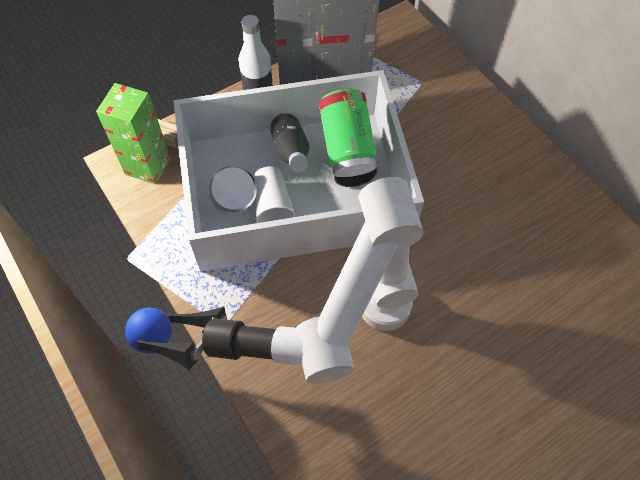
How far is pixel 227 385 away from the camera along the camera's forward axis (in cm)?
110.4

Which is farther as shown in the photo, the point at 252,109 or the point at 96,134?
the point at 96,134

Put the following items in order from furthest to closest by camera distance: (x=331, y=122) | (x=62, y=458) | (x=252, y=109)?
(x=62, y=458)
(x=252, y=109)
(x=331, y=122)

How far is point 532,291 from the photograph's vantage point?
3.890 ft

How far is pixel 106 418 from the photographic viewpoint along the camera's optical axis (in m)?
1.056

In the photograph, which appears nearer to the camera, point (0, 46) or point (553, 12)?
point (553, 12)

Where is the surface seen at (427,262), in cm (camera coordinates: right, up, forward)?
(19.6, -4.1, 121.2)

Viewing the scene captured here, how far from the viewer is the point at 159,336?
3.314 ft

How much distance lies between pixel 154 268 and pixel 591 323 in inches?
30.64

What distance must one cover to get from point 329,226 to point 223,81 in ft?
4.981

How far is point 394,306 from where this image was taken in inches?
42.17

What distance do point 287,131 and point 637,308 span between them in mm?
692

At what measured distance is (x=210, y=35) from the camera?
261.0 centimetres

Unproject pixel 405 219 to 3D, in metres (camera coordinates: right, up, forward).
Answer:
(0.107, 0.026, 0.836)

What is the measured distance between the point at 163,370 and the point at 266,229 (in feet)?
3.345

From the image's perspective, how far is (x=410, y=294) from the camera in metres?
1.041

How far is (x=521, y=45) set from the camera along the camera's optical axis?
1.336 meters
